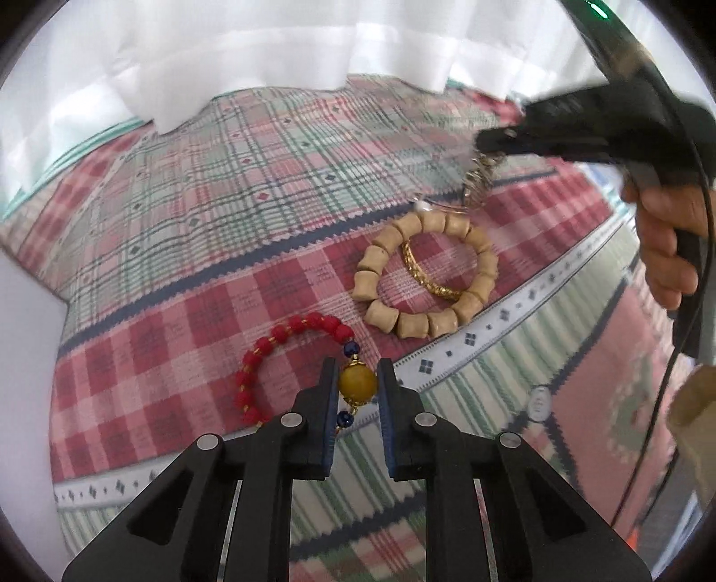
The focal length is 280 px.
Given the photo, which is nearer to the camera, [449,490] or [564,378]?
[449,490]

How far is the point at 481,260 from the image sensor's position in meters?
0.16

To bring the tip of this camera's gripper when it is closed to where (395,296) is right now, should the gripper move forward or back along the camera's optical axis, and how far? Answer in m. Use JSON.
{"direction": "forward", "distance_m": 0.029}

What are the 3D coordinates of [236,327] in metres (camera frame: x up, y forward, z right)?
(-0.016, 0.140, -0.064)

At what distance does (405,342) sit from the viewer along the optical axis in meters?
0.15

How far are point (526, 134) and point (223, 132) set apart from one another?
0.26 m

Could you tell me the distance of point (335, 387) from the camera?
10.0cm

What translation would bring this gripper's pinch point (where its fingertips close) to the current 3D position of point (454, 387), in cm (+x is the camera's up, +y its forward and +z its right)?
(-1.4, 0.8, 5.4)

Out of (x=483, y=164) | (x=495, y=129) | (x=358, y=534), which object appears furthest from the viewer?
(x=483, y=164)

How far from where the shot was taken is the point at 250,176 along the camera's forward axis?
18.9 cm

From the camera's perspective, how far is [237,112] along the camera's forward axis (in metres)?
0.23

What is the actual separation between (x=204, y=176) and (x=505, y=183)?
27.3cm

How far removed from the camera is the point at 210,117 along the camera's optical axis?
0.23 m

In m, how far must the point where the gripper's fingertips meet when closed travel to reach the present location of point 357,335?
0.02

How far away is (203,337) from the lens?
134 millimetres

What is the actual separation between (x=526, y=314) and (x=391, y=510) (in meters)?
0.15

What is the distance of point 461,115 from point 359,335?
31.7cm

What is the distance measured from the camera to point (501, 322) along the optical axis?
0.518ft

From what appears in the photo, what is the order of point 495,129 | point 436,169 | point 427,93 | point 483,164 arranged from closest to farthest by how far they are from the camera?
point 495,129, point 483,164, point 436,169, point 427,93

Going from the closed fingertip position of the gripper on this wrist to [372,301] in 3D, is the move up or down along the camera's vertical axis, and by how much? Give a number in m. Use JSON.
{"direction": "up", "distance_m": 0.032}

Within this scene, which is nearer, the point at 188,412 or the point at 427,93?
the point at 188,412

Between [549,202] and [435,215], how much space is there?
0.574ft

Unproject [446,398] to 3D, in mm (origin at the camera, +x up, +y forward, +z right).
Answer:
(-55, 135, 49)

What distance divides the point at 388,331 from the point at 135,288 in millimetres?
163

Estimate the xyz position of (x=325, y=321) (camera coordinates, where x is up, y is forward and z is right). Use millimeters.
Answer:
(-13, 140, -16)

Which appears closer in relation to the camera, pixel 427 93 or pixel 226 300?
pixel 226 300

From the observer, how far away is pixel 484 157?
167mm
